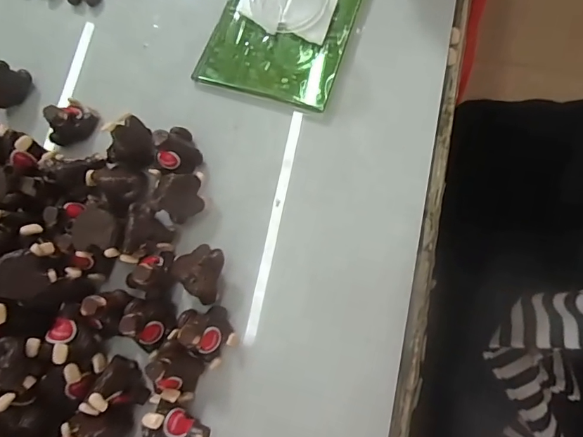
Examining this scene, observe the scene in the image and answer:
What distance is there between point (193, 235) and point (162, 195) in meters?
0.024

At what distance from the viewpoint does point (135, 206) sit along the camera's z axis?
0.626ft

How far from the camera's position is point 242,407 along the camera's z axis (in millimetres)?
182

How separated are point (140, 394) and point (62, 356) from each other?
0.112 ft

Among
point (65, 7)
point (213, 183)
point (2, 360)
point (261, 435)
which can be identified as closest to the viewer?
point (2, 360)

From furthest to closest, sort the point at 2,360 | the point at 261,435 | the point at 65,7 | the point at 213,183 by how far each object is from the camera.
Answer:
the point at 65,7, the point at 213,183, the point at 261,435, the point at 2,360

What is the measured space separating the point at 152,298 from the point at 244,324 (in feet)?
0.132

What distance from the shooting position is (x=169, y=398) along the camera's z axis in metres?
0.171

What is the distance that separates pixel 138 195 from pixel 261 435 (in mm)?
116

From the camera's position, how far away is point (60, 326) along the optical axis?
0.178 metres

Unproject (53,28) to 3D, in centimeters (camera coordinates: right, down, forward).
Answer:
(-12.9, -10.3, 23.5)

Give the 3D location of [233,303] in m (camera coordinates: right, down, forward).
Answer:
(-0.025, 0.038, 0.191)

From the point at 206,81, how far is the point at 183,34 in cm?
3.1

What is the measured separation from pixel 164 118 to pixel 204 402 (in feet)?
0.440

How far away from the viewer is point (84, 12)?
23.4cm

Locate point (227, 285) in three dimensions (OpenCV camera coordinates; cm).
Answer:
(-2.9, 3.0, 19.3)

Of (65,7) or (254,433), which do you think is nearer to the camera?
(254,433)

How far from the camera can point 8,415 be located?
16.1 centimetres

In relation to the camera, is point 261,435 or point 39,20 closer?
point 261,435

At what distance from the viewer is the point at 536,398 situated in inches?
10.92

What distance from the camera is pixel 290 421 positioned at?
0.183 metres

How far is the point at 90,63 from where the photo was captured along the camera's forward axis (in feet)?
0.746
